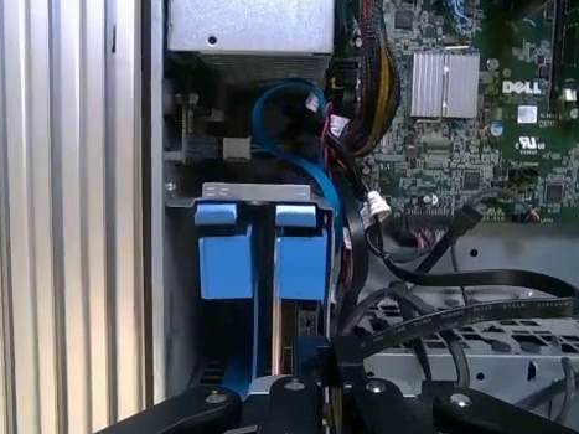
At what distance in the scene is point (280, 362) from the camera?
21.4 cm

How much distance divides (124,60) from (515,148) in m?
0.28

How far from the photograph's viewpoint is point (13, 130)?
346 mm

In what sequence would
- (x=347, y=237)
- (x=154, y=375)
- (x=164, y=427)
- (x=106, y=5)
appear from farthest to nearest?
(x=106, y=5) → (x=347, y=237) → (x=154, y=375) → (x=164, y=427)

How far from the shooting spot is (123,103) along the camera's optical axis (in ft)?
1.14

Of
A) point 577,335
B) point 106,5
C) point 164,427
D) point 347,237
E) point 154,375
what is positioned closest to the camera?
point 164,427

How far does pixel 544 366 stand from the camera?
10.54 inches

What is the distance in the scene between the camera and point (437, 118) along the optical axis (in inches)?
12.84

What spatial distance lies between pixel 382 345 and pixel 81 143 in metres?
0.27

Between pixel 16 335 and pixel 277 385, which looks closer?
pixel 277 385

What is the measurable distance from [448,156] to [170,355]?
0.22 metres

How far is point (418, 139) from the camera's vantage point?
0.33 metres

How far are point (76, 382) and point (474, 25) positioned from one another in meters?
0.38

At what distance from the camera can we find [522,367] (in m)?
0.27

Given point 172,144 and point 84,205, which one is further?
point 84,205

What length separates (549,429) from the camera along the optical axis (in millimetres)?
94

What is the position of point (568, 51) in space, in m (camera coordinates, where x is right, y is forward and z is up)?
(0.179, 0.309, 0.106)

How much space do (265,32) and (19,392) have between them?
0.34m

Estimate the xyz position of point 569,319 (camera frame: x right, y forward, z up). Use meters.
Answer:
(0.187, 0.329, -0.068)

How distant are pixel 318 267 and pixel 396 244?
153 millimetres

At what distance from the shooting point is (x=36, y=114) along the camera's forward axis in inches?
13.61

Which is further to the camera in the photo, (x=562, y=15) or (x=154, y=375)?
(x=562, y=15)

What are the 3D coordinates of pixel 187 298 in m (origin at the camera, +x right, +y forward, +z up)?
(-0.053, 0.257, -0.042)
